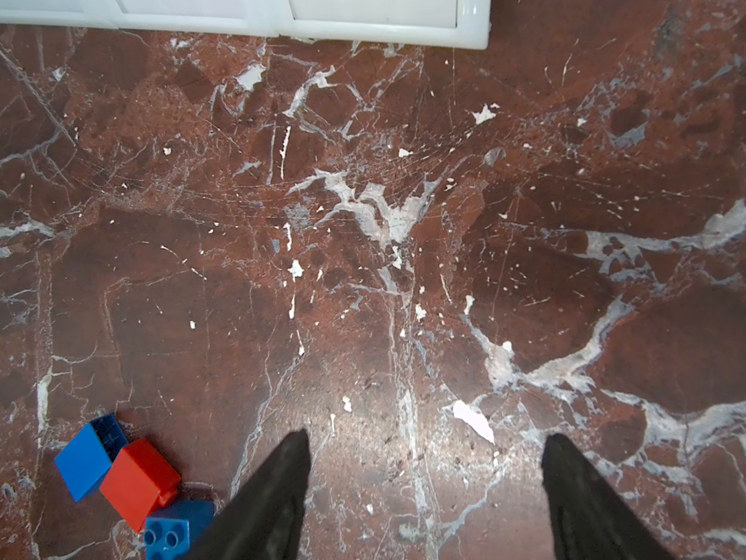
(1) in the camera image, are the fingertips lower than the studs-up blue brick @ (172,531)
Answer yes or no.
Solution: No
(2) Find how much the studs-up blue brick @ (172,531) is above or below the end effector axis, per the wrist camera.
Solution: 6.0 inches down
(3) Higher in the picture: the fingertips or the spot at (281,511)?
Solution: The fingertips
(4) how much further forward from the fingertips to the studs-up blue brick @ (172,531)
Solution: 2.4 inches
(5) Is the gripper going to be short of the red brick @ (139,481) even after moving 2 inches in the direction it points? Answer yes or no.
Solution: Yes
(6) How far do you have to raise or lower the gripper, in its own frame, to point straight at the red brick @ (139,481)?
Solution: 5.7 inches down
